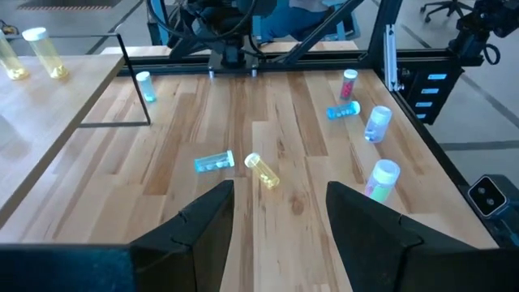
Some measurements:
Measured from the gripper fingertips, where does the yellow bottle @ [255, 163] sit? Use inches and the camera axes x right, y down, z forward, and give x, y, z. -0.8, 0.2, 12.4
